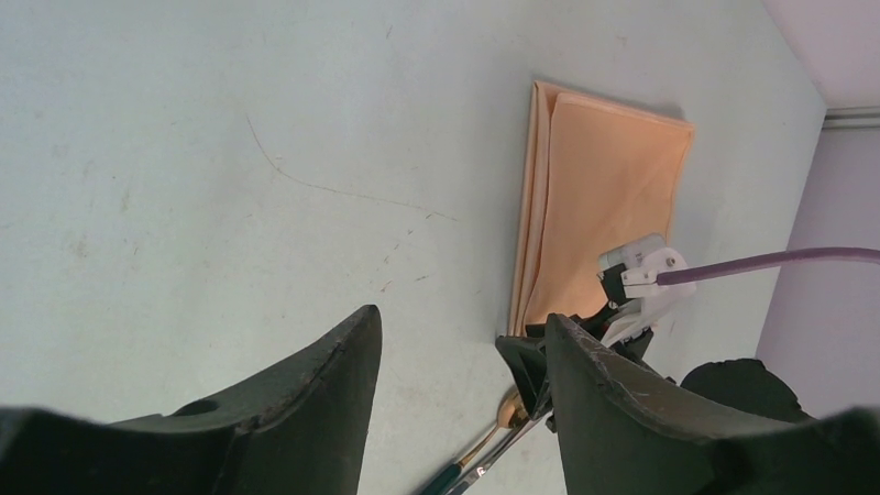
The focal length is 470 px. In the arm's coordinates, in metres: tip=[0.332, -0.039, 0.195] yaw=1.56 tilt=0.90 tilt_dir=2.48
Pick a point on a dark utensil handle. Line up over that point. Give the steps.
Dark utensil handle: pixel (436, 488)
Where the gripper would land: (282, 246)
Gap right in the image: about 0.109 m
Gap up in the image: about -0.225 m
Image right, in the arm's axes = (cos(yaw), sin(yaw)) = (cos(1.56), sin(1.56)) = (0.011, 1.000)
Image up, in the arm's axes = (-sin(yaw), cos(yaw)) = (-1.000, 0.011)
Move = gap right * image right + gap up * image up = 0.109 * (0.011, 1.000) + (-0.225) * (-1.000, 0.011) = (0.226, 0.107) m
Target = tip + move = (0.332, -0.039) + (0.226, 0.107) = (0.558, 0.068) m
Length of the move = sqrt(0.226^2 + 0.107^2) = 0.250 m
Lined up to begin with (within 0.02 m)? 0.250 >= 0.02, so no
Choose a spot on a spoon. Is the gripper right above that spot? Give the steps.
Spoon: pixel (510, 413)
Where the gripper would land: (282, 246)
Gap right in the image: about 0.194 m
Gap up in the image: about -0.181 m
Image right, in the arm's axes = (cos(yaw), sin(yaw)) = (cos(1.56), sin(1.56)) = (0.011, 1.000)
Image up, in the arm's axes = (-sin(yaw), cos(yaw)) = (-1.000, 0.011)
Move = gap right * image right + gap up * image up = 0.194 * (0.011, 1.000) + (-0.181) * (-1.000, 0.011) = (0.183, 0.192) m
Target = tip + move = (0.332, -0.039) + (0.183, 0.192) = (0.515, 0.153) m
Length of the move = sqrt(0.183^2 + 0.192^2) = 0.265 m
Lined up (within 0.02 m)? 0.265 >= 0.02, so no
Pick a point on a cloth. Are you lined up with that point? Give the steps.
Cloth: pixel (608, 149)
Where the gripper would land: (282, 246)
Gap right in the image: about 0.315 m
Gap up in the image: about 0.063 m
Image right, in the arm's axes = (cos(yaw), sin(yaw)) = (cos(1.56), sin(1.56)) = (0.011, 1.000)
Image up, in the arm's axes = (-sin(yaw), cos(yaw)) = (-1.000, 0.011)
Move = gap right * image right + gap up * image up = 0.315 * (0.011, 1.000) + 0.063 * (-1.000, 0.011) = (-0.060, 0.316) m
Target = tip + move = (0.332, -0.039) + (-0.060, 0.316) = (0.272, 0.277) m
Length of the move = sqrt((-0.060)^2 + 0.316^2) = 0.322 m
Lined up (within 0.02 m)? 0.322 >= 0.02, so no
